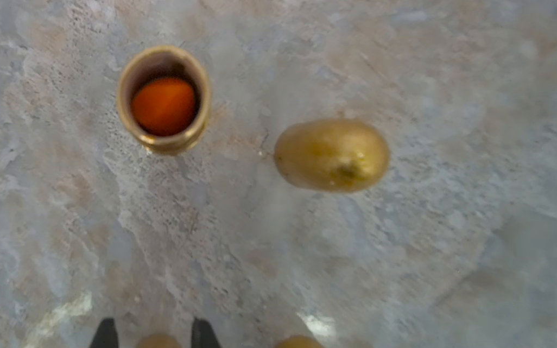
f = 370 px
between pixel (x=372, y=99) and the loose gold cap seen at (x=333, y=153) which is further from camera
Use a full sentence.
As for pixel (x=372, y=99) and the loose gold cap seen at (x=333, y=153), the farther away is pixel (x=372, y=99).
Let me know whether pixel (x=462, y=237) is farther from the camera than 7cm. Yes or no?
yes
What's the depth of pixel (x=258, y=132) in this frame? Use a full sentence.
The camera is separated from pixel (x=258, y=132) by 12.5cm.
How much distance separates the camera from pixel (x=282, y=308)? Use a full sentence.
The depth at pixel (x=282, y=308) is 12.8cm.
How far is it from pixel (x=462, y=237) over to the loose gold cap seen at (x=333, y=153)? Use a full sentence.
The real-world distance between pixel (x=462, y=237) and the loose gold cap seen at (x=333, y=153) is approximately 6.7cm.
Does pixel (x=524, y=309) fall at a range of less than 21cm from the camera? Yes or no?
yes
